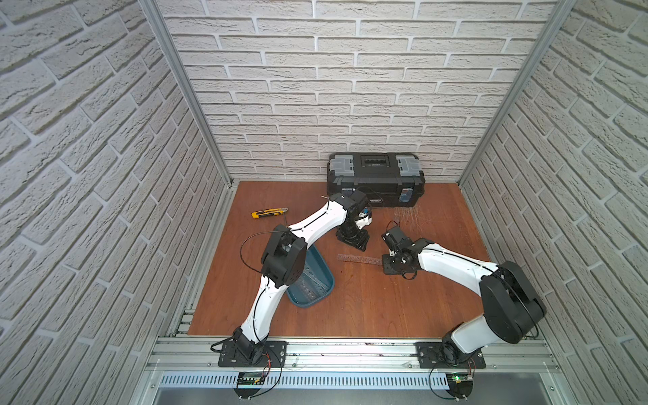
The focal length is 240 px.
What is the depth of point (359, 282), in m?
0.908
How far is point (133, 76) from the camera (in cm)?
66.4
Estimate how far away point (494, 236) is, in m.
1.025
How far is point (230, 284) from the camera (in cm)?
90.2
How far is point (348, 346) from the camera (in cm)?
78.9
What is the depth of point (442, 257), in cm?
58.0
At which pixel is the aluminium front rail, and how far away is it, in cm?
(304, 357), 76.5 cm
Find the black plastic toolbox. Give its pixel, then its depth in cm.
(372, 179), 99.5 cm
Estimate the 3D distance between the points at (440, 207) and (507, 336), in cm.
73.6
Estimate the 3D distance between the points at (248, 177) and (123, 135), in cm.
63.4
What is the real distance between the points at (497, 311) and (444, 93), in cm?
78.7
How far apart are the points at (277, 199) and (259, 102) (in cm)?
42.8
